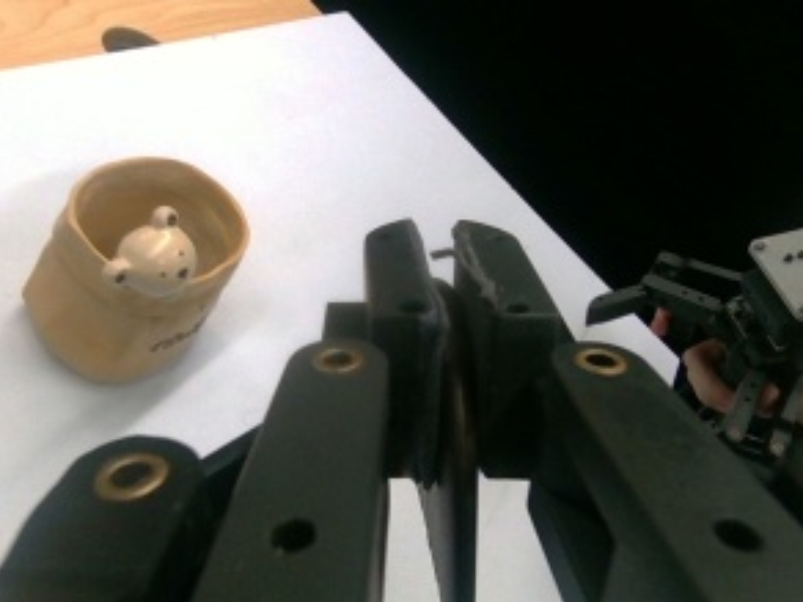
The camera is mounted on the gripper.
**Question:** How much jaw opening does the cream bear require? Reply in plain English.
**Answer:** The physical width of the cream bear comes out to 28 millimetres.

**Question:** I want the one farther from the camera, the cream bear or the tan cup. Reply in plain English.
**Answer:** From the camera's viewpoint, the farther of the cream bear and the tan cup is the tan cup.

